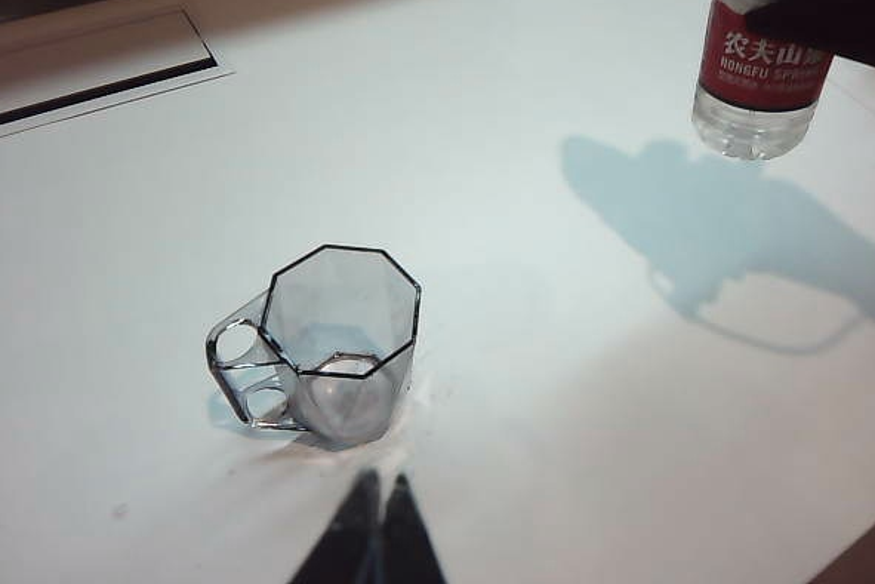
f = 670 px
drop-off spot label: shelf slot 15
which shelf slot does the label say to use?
slot 15

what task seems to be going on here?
it looks like a robot is handling a water bottle and a clear mug, maybe to pour a drink.

Which way and how far, on each of its three axes, should the hand travel to reach the bottle seen at (769, 36)?
The move is 15.9 centimetres to the right, 0.3 centimetres up and 26.6 centimetres forward.

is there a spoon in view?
no, there isn't

Does the mug seen at (344, 340) lie closer than 70 centimetres to the tips of the claw?
yes

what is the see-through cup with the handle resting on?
the cup is on a white tabletop.

